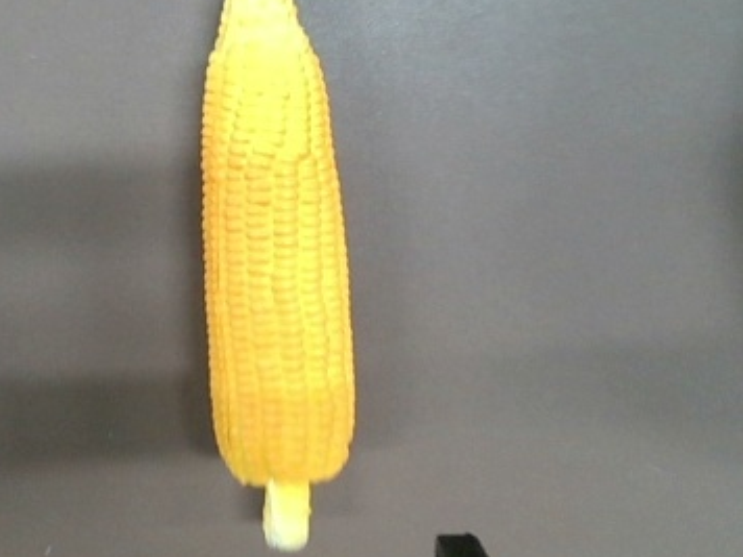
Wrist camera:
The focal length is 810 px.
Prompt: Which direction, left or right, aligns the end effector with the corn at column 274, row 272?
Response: right

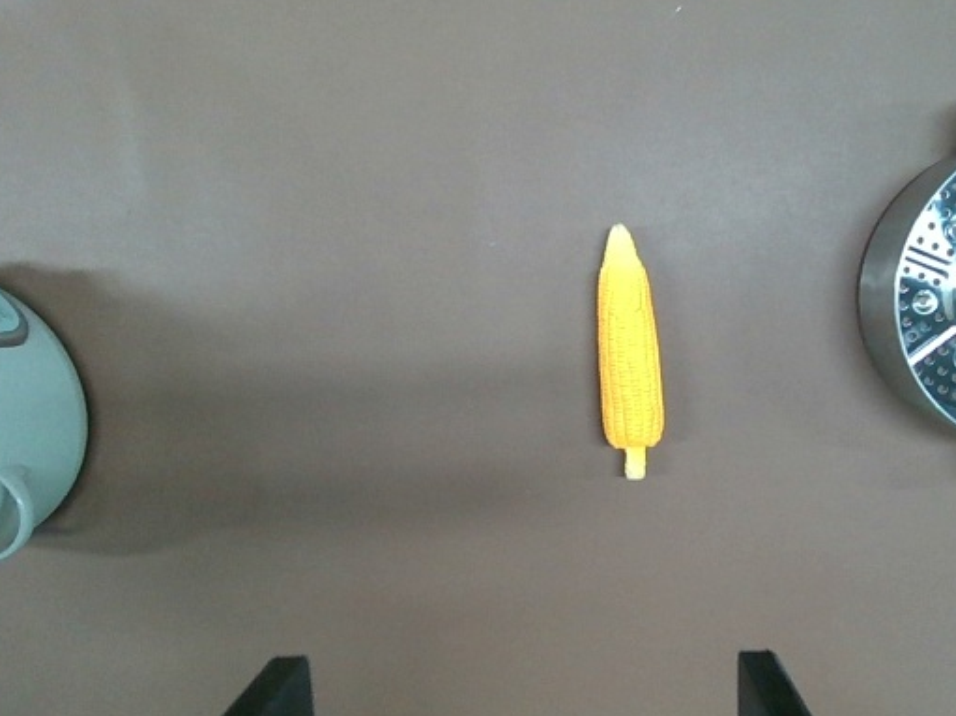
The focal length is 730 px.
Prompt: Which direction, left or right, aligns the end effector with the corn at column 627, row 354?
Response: right

